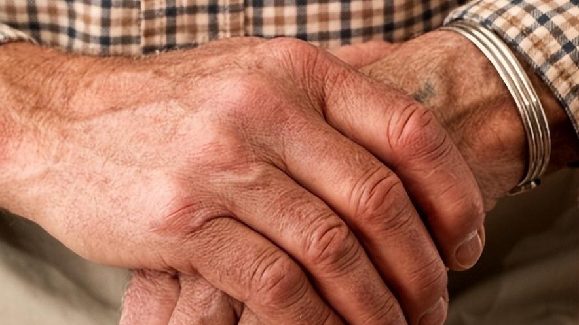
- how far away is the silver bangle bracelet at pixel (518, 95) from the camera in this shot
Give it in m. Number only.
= 0.549
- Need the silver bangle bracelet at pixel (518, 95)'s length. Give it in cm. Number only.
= 6.6
